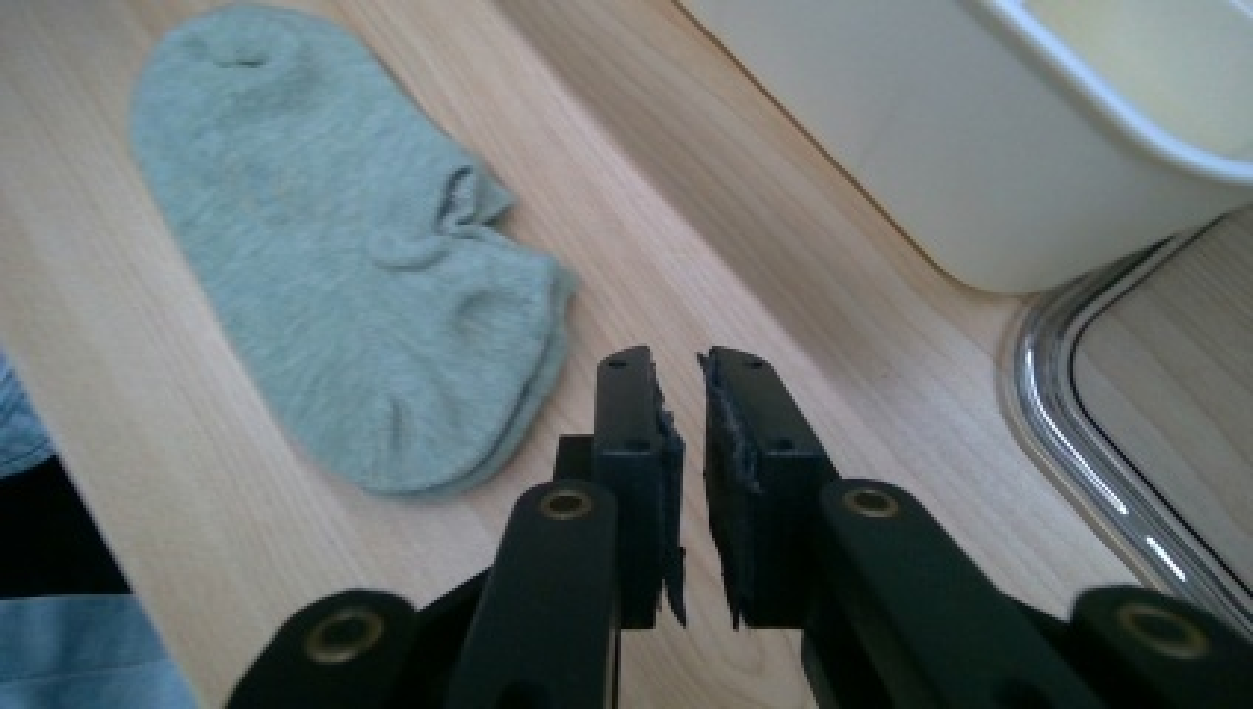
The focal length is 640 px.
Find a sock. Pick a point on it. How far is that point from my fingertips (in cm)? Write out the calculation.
Where the fingertips would meet: at (676, 391), depth ~ 11.2 cm
Sock: at (388, 308), depth ~ 17.9 cm
Forward = object depth - fingertip depth = 17.9 - 11.2 = 6.7 cm
Right of the fingertips ~ -7.5 cm
Down from the fingertips ~ -1.9 cm
Straight-line distance = sqrt(forward**2 + right**2 + down**2) = sqrt(6.7**2 + (-7.5)**2 + (-1.9)**2) = 10.2 cm
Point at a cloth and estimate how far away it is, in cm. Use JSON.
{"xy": [84, 660], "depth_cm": 21.4}
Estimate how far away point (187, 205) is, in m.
0.185
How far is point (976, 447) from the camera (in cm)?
16.4
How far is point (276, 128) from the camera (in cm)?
19.1
